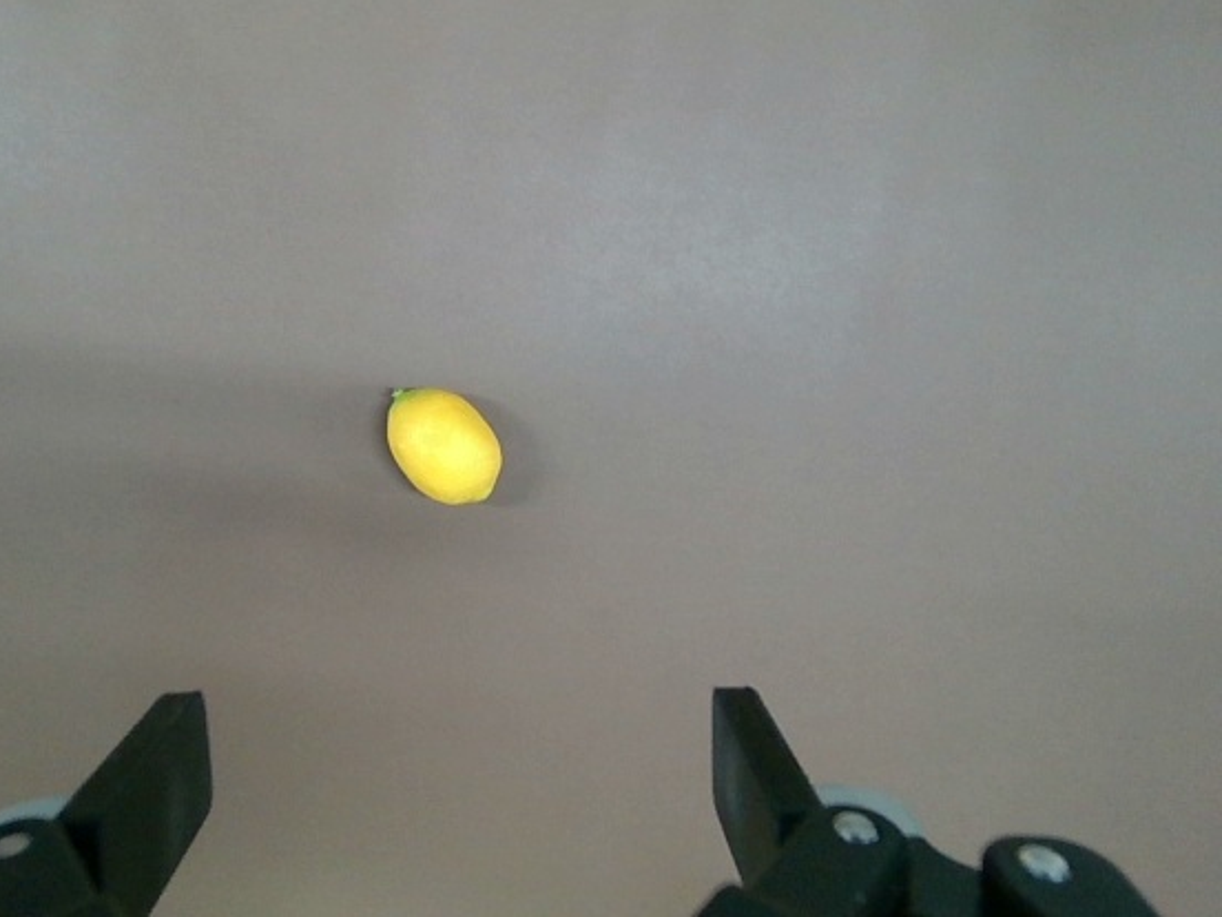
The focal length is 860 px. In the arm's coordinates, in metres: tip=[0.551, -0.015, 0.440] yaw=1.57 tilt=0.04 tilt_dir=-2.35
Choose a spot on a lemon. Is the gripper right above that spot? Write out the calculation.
Lemon: at (441, 441)
Where the gripper would land: (517, 419)
Error right in the image ≈ -0.048 m
Error up in the image ≈ -0.008 m
Image right, in the arm's axes = (cos(yaw), sin(yaw)) = (cos(1.57), sin(1.57)) = (0.001, 1.000)
Image up, in the arm's axes = (-sin(yaw), cos(yaw)) = (-1.000, 0.001)
Move = error right · image right + error up · image up = -0.048 · (0.001, 1.000) + (-0.008) · (-1.000, 0.001) = (0.008, -0.048) m
New position = tip + move = (0.551, -0.015) + (0.008, -0.048) = (0.559, -0.063) m
Length of the move = √(0.008² + (-0.048)²) = 0.049 m
Lined up (within 0.02 m)? 0.049 ≥ 0.02, so no
